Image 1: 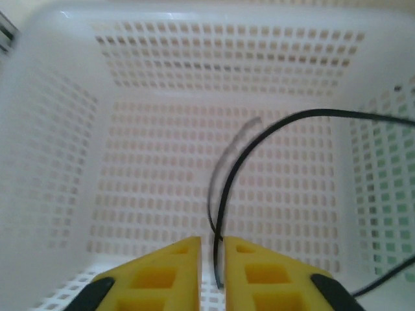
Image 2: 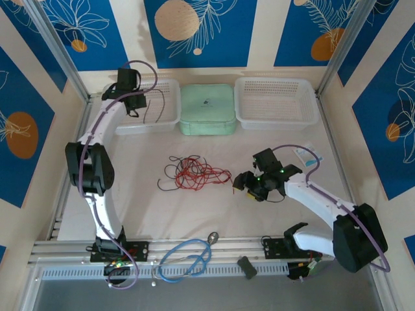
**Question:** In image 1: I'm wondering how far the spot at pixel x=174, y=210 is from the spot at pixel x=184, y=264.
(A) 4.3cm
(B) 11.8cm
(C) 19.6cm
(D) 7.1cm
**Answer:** (C)

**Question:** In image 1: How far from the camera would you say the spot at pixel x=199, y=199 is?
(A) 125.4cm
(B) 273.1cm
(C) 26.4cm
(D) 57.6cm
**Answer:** (C)

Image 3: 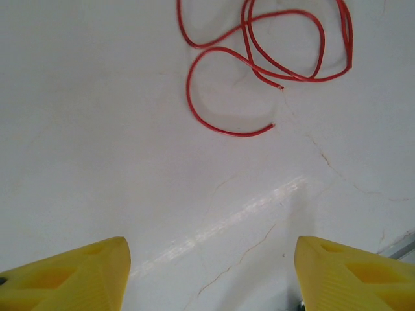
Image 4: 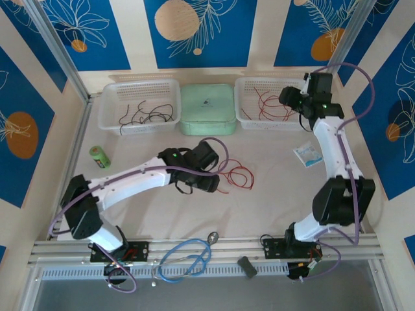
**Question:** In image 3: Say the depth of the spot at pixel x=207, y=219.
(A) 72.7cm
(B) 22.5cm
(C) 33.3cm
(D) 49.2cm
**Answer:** (B)

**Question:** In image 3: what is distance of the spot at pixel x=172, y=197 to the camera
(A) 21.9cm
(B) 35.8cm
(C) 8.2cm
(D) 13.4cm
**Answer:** (A)

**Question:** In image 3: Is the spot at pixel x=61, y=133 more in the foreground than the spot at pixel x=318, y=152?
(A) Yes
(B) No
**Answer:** (A)

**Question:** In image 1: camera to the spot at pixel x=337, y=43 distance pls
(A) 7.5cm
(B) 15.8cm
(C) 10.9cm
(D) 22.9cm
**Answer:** (D)

